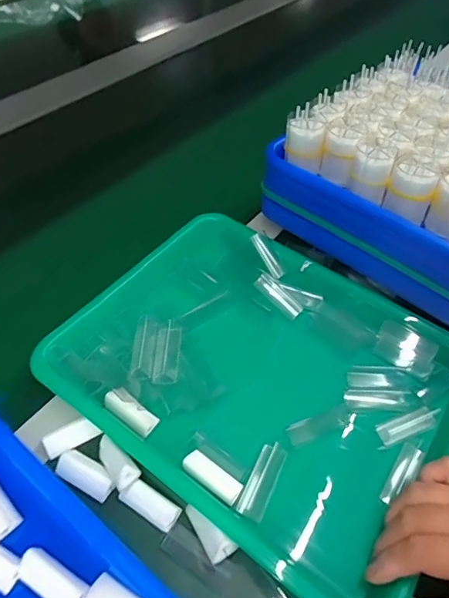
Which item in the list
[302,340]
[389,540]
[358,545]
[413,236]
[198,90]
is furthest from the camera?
[198,90]

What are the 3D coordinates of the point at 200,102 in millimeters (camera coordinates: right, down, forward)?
(-112, -934, 2117)

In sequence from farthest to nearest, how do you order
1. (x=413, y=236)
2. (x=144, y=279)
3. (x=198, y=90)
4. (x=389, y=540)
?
1. (x=198, y=90)
2. (x=144, y=279)
3. (x=413, y=236)
4. (x=389, y=540)

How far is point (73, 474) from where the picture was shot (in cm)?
36.8

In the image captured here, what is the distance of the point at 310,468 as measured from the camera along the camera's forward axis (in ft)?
1.224

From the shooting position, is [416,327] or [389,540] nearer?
[389,540]

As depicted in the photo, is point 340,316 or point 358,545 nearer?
point 358,545

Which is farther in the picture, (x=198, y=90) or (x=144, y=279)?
(x=198, y=90)

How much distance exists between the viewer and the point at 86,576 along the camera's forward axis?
1.081 feet

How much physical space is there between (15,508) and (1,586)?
0.046m

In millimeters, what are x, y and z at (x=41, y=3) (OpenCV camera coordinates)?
(-472, -763, 1155)

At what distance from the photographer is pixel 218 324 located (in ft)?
1.454

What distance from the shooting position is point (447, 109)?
1.487 feet

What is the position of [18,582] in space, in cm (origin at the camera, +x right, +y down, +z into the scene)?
(-13.1, 18.1, 32.9)

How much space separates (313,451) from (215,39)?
1.898m

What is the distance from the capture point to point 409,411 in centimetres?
39.4

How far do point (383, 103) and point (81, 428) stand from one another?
0.422 m

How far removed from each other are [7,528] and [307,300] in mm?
299

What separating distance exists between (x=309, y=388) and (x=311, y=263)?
0.426ft

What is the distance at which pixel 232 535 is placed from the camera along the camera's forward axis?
32.3cm

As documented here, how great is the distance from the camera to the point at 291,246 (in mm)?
492

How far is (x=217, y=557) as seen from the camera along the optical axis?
0.322 meters

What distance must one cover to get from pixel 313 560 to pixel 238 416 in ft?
0.376
